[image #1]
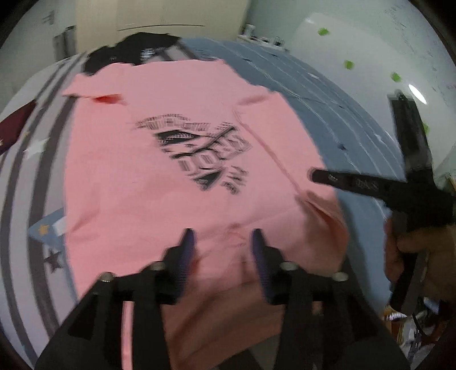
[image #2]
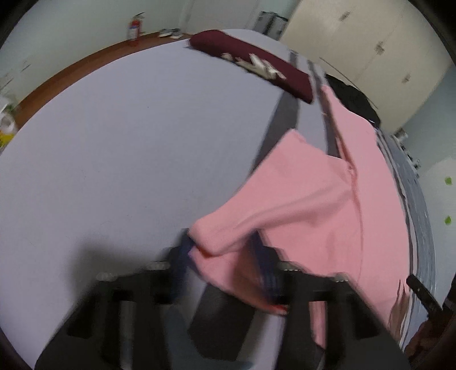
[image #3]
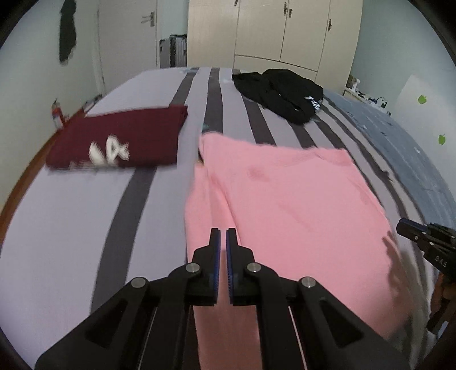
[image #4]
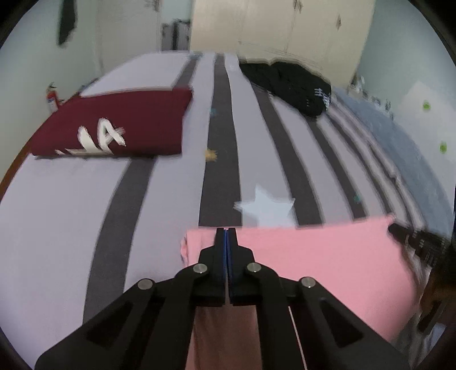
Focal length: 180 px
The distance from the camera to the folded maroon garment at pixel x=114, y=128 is 8 inches.
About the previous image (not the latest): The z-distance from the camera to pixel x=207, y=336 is 4 inches.
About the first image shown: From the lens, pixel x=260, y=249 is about 4 inches away.
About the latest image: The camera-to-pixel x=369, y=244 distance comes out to 6 inches.
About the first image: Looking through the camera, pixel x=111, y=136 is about 8 inches away.
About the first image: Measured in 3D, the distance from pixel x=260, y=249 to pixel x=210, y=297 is 3 inches.
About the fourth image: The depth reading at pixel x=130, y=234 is 6 inches.
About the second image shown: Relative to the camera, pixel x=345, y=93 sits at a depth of 20 inches.
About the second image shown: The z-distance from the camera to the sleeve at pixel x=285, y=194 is 6 inches.
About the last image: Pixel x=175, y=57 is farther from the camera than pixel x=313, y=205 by 15 inches.
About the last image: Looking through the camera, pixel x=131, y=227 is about 6 inches away.
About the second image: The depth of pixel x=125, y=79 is 6 inches.
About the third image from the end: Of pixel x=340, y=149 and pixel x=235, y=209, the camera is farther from pixel x=340, y=149.
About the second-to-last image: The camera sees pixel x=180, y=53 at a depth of 46 inches.
